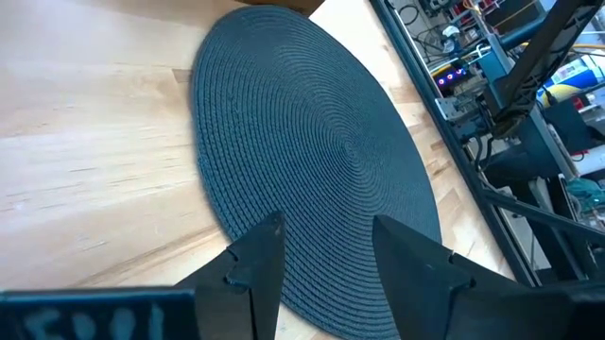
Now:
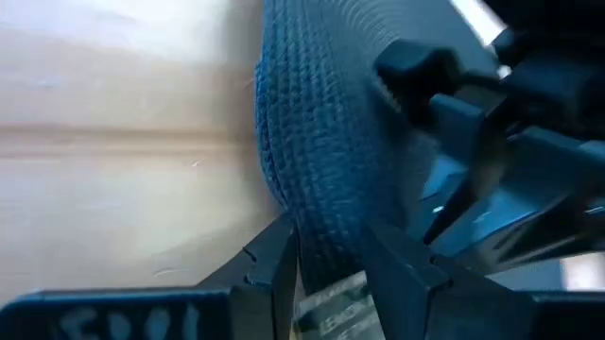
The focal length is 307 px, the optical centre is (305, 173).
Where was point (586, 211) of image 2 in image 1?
moved
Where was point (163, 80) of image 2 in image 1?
[162, 211]
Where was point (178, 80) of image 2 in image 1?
[170, 207]
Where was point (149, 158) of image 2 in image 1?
[169, 261]
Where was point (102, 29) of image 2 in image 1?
[121, 193]
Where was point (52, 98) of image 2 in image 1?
[111, 248]
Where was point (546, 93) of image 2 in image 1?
moved
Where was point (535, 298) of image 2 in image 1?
on the gripper
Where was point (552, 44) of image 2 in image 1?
moved
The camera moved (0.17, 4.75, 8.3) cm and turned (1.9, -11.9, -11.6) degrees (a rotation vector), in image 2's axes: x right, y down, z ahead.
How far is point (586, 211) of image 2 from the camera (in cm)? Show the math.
Match in image 1: it moved, so can't triangulate
Depth by eye ≈ 9.4 cm
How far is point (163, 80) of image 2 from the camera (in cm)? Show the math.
Match in image 1: (162, 211)
Lens distortion: small
With the camera's turn undone = (162, 211) rotated by (-1.9, 11.9, 11.6) degrees = (228, 197)
Disparity in y = 197 − 80 = 117 px
Pixels from centre = 197 − 173 = 24 px
Depth = (focal length × move down − pixels from centre × move ahead) ÷ disparity = (307 × 4.75 − 24 × 8.3) ÷ 117 = (1458.25 − 199.2) ÷ 117 = 1259.05 ÷ 117 = 10.8 cm
